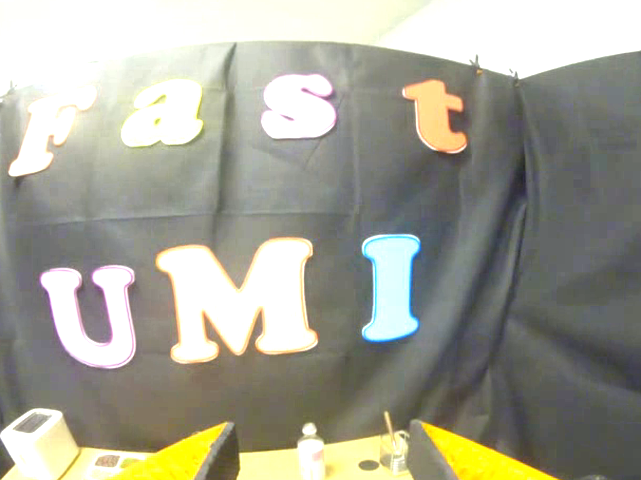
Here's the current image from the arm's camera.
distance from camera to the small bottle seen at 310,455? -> approximately 61cm
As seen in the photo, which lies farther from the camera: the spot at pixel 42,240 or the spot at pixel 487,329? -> the spot at pixel 487,329
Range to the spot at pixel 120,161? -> approximately 81cm
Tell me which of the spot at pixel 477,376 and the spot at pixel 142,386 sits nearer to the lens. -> the spot at pixel 142,386
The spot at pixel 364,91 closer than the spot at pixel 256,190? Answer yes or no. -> no
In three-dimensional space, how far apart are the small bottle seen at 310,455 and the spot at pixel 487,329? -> approximately 79cm
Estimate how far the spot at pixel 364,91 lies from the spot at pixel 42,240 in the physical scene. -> approximately 116cm
